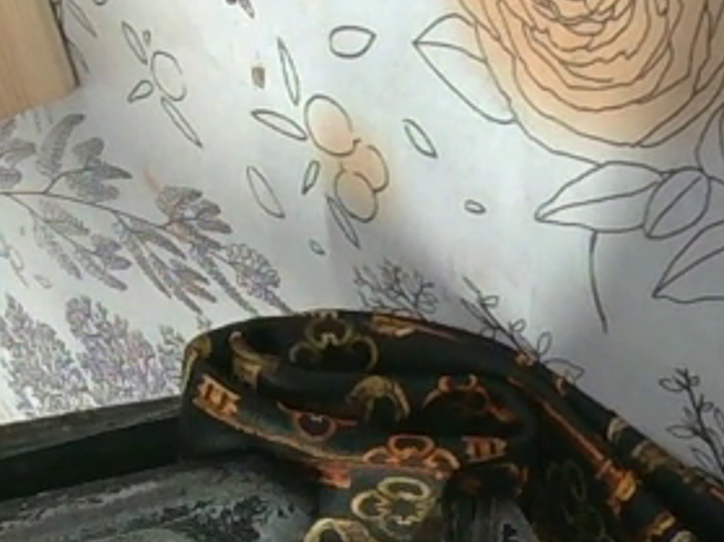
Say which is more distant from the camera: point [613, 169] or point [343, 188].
point [343, 188]
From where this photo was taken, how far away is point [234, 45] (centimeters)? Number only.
16.4
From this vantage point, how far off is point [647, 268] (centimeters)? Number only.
12.3
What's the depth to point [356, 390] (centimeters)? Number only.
14.4
